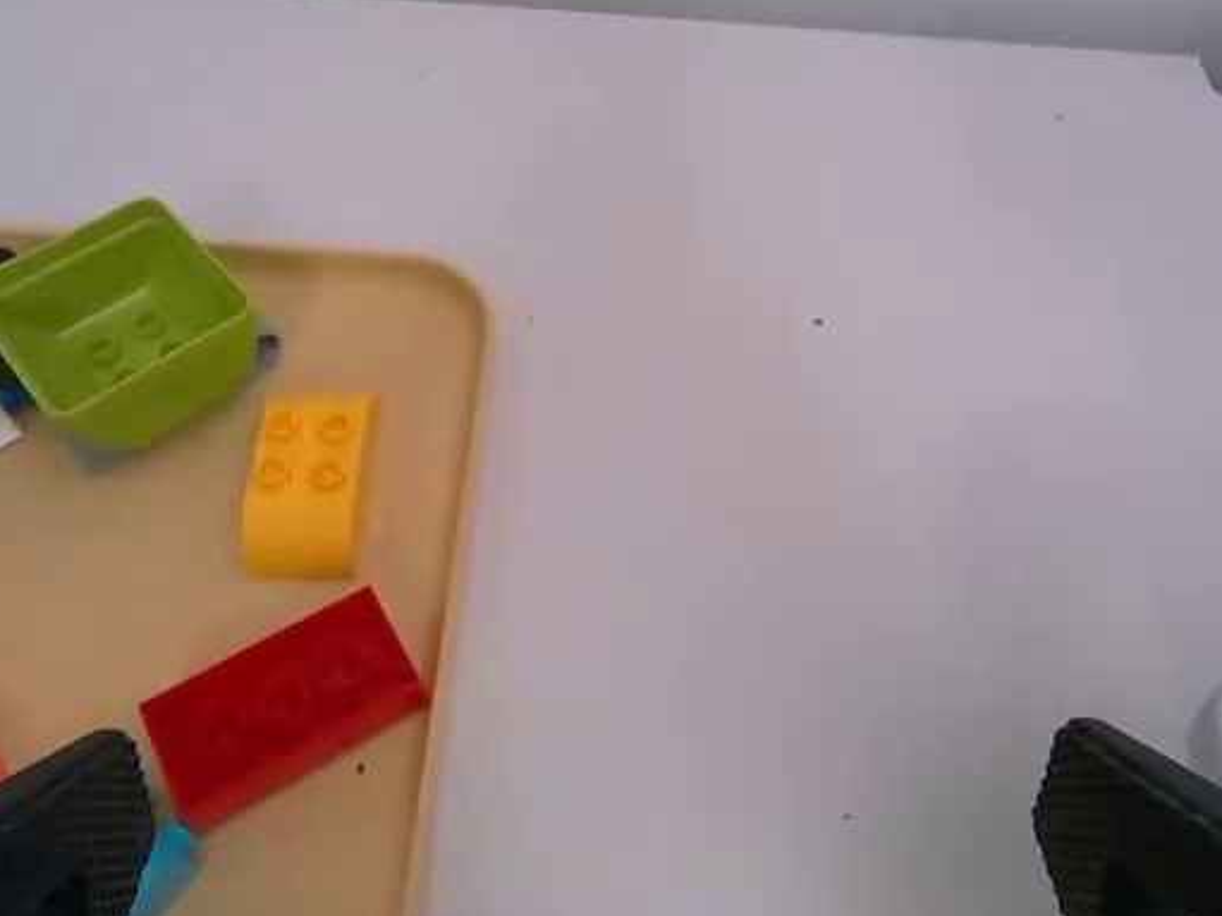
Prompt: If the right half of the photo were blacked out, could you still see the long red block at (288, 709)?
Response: Yes

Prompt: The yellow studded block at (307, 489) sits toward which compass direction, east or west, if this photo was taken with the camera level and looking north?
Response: West

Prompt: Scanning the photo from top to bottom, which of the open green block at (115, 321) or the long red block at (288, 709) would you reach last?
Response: The long red block

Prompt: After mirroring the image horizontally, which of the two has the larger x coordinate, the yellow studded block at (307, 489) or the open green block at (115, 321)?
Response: The open green block

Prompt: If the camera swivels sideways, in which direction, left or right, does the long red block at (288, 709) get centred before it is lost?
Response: Left

